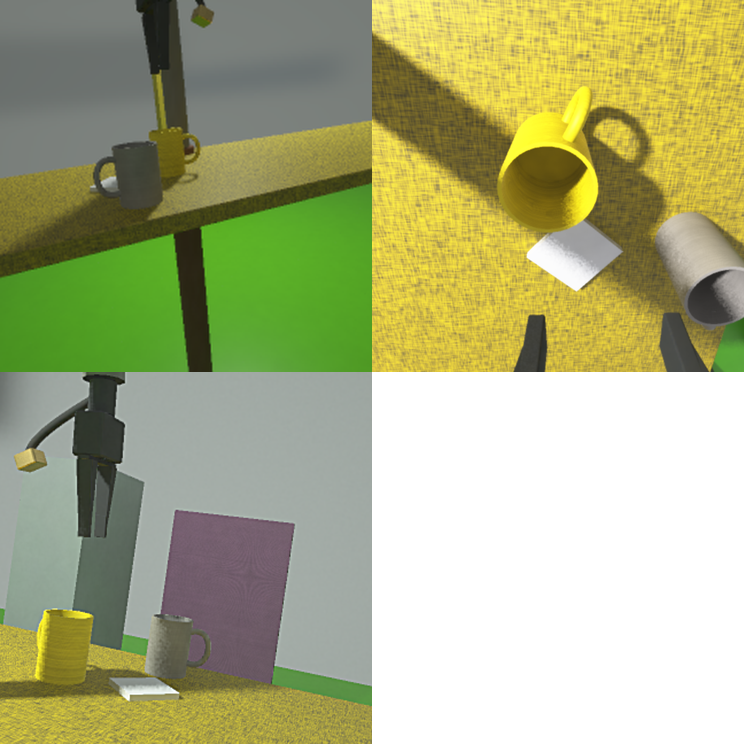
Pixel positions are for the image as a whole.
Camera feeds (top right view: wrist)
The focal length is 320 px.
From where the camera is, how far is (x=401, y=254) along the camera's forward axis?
1.207 feet

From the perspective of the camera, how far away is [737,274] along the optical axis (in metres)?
0.31

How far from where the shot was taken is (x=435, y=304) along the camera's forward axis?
1.310ft

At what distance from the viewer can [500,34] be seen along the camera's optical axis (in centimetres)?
27.3

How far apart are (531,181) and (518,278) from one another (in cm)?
13.7

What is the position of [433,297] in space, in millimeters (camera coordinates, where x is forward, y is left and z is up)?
(395, 150, -136)

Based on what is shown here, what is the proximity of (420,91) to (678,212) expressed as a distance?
286 millimetres

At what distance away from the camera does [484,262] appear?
14.69 inches

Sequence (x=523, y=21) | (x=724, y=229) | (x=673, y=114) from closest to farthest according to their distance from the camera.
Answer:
(x=523, y=21), (x=673, y=114), (x=724, y=229)

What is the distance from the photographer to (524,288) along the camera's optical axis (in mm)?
391

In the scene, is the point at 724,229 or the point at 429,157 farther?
the point at 724,229

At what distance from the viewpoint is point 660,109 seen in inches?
11.77

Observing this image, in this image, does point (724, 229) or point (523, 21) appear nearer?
point (523, 21)

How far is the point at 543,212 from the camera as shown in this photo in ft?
0.88

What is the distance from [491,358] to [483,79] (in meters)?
0.37

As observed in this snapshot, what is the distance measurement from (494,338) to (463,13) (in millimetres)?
377

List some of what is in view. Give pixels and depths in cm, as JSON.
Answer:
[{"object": "tile", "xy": [575, 253], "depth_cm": 35.8}, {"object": "mug", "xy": [550, 172], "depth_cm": 32.2}]

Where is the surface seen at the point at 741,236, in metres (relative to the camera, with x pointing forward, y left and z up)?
(0.361, -0.217, -0.059)
